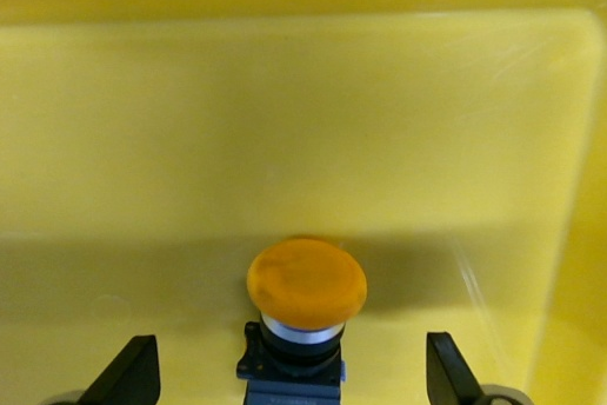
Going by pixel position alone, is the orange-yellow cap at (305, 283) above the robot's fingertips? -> Yes.
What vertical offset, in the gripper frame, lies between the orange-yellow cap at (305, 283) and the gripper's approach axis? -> 1.1 inches up.
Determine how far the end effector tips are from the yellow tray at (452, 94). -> Approx. 4.0 inches.
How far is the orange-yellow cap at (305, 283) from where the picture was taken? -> Approx. 5.8 inches.
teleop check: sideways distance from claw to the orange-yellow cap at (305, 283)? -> 0.2 inches to the right.
